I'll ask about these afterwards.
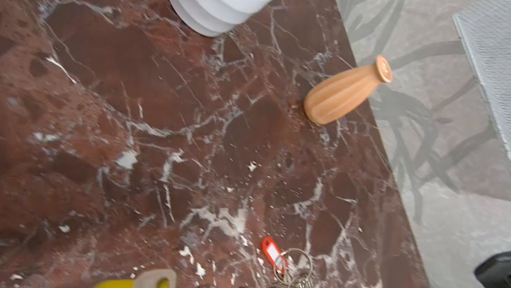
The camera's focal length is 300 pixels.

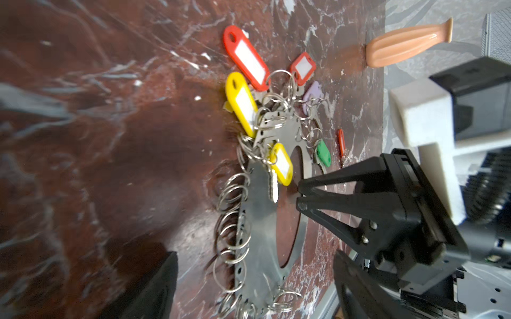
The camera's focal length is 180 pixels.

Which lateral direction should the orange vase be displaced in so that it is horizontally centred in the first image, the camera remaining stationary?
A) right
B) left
B) left

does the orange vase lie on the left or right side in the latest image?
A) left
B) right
B) right

